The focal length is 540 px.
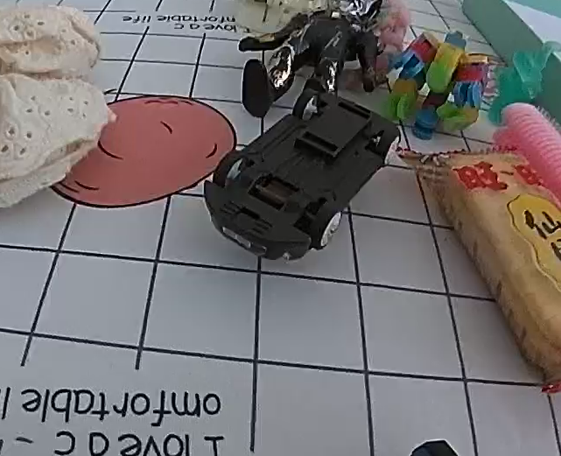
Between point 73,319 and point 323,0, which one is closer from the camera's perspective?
point 73,319

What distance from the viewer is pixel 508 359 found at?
0.145 metres

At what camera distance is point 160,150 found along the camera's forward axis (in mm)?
184

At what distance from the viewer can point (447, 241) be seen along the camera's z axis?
0.175 meters

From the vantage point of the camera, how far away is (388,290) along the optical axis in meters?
0.155

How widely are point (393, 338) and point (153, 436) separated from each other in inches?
2.73

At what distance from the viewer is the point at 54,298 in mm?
135

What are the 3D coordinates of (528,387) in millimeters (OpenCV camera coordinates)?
(73, 43, 139)

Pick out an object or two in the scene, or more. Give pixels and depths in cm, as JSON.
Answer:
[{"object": "overturned black toy car", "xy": [301, 189], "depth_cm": 14.4}, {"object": "snack packet", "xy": [537, 259], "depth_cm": 13.8}]

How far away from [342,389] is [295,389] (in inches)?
0.48

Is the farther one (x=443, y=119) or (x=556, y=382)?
(x=443, y=119)

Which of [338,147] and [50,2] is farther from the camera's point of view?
[50,2]

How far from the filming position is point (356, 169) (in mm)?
155

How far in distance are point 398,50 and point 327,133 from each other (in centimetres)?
9.2

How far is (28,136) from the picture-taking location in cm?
13.9

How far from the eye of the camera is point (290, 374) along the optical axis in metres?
0.131

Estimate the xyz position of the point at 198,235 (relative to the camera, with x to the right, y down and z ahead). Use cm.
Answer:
(-2.4, 0.2, 15.9)

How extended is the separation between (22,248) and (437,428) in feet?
0.415
